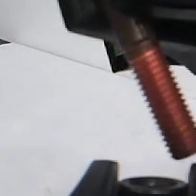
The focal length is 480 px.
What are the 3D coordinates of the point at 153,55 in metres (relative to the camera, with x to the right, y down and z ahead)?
(0.013, -0.010, 0.109)

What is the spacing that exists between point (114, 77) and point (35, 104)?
17.3cm

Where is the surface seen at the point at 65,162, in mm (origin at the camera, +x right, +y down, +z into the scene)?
(-35, 71, 538)

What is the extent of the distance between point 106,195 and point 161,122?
2.3cm

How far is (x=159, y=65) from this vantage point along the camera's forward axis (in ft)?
0.358

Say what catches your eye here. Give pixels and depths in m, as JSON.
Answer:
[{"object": "bolt", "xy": [128, 37], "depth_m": 0.108}]

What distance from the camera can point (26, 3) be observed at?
2.816ft

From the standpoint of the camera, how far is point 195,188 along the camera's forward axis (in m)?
0.103

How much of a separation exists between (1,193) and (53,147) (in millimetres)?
103

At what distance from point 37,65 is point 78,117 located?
0.614 feet

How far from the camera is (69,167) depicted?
1.736ft

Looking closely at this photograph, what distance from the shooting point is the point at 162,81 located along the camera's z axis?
10.9 centimetres

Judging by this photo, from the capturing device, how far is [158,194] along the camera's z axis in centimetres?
10.7

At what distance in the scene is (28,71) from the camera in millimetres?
764

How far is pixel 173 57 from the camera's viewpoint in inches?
6.03
